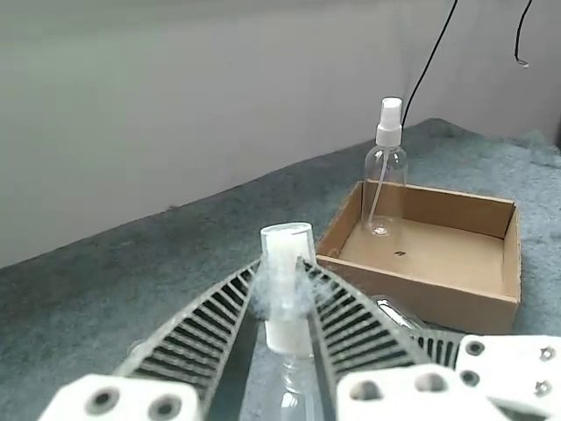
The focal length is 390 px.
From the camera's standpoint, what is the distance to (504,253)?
1.228 ft

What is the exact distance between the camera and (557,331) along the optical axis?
0.991 ft

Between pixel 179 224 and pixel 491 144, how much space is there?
496mm

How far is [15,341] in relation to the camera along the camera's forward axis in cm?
32.7

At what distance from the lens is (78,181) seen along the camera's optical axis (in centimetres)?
41.9

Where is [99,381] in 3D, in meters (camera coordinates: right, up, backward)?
(-0.035, -0.034, -0.078)

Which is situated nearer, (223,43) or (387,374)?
(387,374)

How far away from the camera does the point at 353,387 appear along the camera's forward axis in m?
0.076

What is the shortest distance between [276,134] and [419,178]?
0.206 metres

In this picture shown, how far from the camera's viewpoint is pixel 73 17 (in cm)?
36.2

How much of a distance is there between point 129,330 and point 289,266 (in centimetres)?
25.7

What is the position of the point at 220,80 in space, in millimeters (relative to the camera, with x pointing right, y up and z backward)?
(-71, 154, -471)

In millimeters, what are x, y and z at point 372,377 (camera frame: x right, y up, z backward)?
(18, -33, -77)

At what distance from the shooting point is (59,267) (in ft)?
1.355

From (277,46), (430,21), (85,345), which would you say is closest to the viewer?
(85,345)

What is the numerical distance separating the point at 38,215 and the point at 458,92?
715mm

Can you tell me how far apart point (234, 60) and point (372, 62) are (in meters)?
0.240

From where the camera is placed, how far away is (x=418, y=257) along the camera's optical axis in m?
0.390

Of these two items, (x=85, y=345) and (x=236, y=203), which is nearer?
(x=85, y=345)

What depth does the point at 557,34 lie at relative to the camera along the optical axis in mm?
885

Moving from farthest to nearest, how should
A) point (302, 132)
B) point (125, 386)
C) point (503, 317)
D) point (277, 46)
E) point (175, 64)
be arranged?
point (302, 132) > point (277, 46) > point (175, 64) > point (503, 317) > point (125, 386)

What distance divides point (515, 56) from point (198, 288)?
2.676 feet

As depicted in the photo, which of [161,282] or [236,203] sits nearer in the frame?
[161,282]
